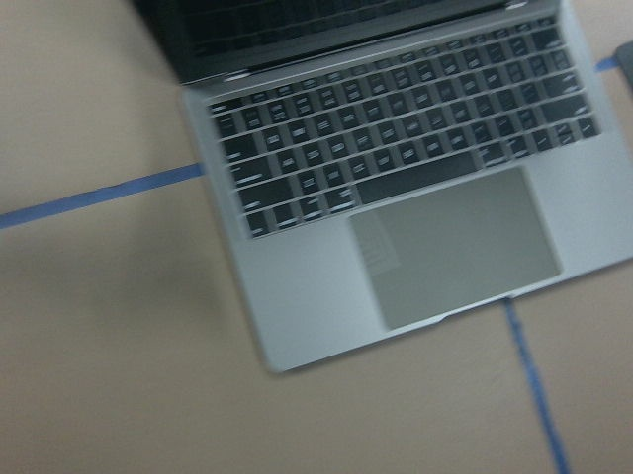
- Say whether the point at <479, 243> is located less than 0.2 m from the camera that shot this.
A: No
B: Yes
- A: No
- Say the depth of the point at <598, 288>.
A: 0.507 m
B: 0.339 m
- B: 0.339 m
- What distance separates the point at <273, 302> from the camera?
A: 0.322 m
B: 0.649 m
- A: 0.322 m
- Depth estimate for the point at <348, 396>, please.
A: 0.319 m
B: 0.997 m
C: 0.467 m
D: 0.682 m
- A: 0.319 m
